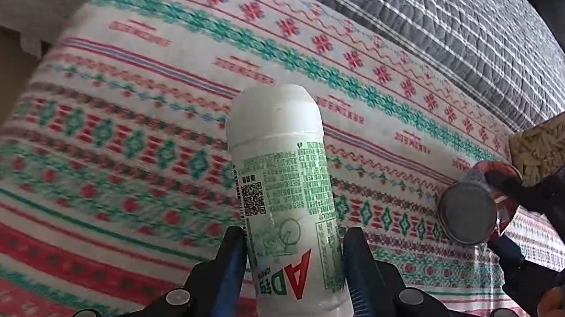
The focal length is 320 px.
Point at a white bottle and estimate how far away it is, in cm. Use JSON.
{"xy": [273, 128], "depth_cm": 10.9}
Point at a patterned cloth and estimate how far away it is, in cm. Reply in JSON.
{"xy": [107, 192], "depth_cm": 13.8}
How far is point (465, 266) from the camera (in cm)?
23.6
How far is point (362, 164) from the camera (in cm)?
22.0
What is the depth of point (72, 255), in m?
0.118
